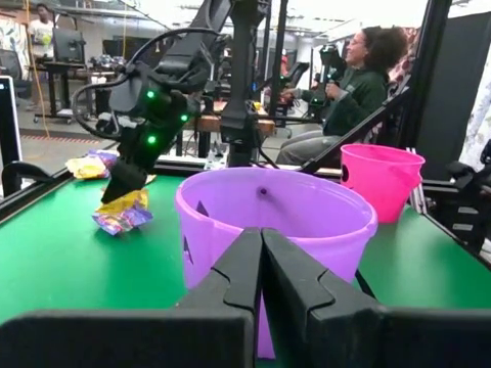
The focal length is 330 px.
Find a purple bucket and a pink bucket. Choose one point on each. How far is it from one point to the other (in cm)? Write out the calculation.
Purple bucket: at (232, 199), depth ≈ 37.7 cm
Pink bucket: at (382, 168), depth ≈ 53.5 cm
Gap in the image plane ≈ 24.6 cm
Depth gap = 53.5 − 37.7 = 15.8 cm
Straight-line distance = √(gap in the image plane² + depth gap²) = √(24.6² + 15.8²) = 29.2 cm
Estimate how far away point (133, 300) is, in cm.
36.0
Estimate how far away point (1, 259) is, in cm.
41.2
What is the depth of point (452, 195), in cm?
76.8
